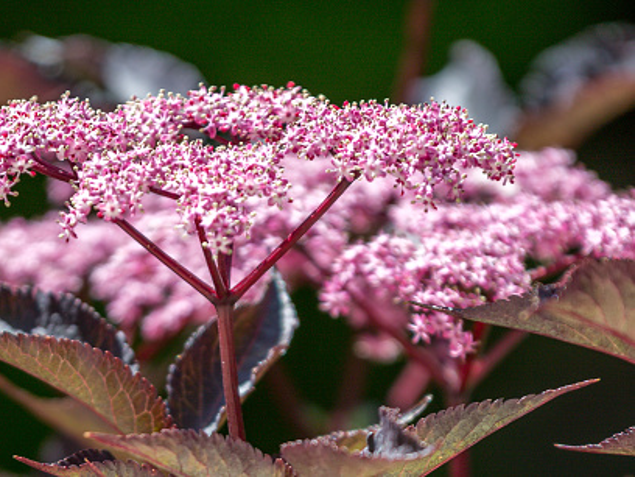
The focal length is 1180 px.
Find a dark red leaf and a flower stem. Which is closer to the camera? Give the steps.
Dark red leaf: at (251, 359), depth ≈ 32.2 cm
Flower stem: at (229, 371), depth ≈ 28.1 cm
Compare the depths: 28.1 < 32.2
Closer: flower stem
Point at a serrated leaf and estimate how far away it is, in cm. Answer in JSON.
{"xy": [73, 373], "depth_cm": 28.2}
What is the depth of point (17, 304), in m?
0.314
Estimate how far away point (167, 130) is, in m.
0.299
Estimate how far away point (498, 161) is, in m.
0.287
